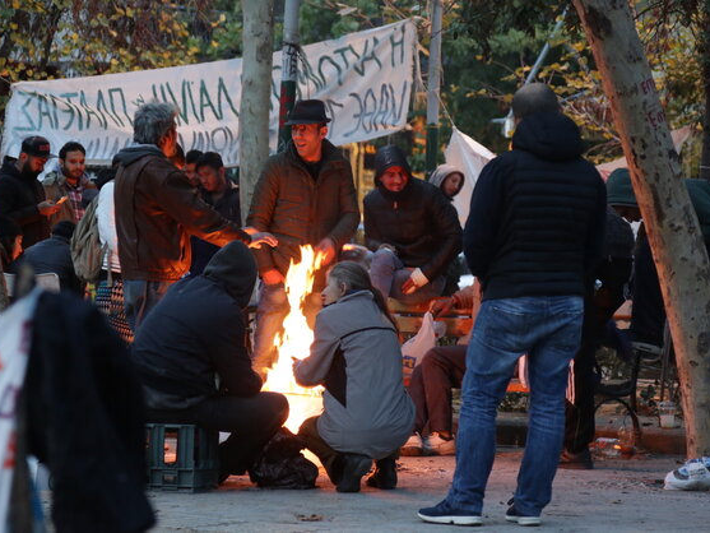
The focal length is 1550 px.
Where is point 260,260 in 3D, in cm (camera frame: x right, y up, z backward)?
(-64, 4, -1043)

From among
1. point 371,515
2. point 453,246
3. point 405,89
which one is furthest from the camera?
point 405,89

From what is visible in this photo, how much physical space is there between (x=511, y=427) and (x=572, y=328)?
13.8 feet

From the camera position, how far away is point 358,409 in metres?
8.29

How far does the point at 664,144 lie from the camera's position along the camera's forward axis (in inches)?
341

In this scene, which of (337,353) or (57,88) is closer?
(337,353)

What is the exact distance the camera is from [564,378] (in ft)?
23.7

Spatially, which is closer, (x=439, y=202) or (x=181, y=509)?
(x=181, y=509)

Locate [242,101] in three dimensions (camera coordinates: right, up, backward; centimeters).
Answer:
(-96, 141, -1315)

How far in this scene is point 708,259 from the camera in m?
8.73

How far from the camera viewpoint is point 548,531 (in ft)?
23.3

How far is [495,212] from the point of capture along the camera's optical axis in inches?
278

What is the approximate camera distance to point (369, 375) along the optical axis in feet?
27.3

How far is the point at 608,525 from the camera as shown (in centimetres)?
733

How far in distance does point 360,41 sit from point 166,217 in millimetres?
5749

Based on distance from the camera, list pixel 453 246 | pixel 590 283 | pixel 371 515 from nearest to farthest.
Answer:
pixel 371 515 < pixel 590 283 < pixel 453 246

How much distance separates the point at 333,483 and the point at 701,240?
2.49 metres

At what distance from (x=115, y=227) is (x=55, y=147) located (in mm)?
6228

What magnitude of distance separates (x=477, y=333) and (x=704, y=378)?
6.92ft

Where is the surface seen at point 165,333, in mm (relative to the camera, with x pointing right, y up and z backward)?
(-992, -350, -8056)

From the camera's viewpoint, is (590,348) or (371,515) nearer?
(371,515)

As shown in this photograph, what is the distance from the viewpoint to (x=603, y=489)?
8772mm

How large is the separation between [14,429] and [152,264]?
5774 mm
